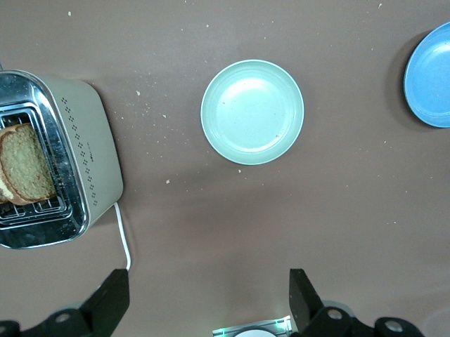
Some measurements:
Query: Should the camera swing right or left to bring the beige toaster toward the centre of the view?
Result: Left.
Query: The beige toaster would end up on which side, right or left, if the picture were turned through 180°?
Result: Right.
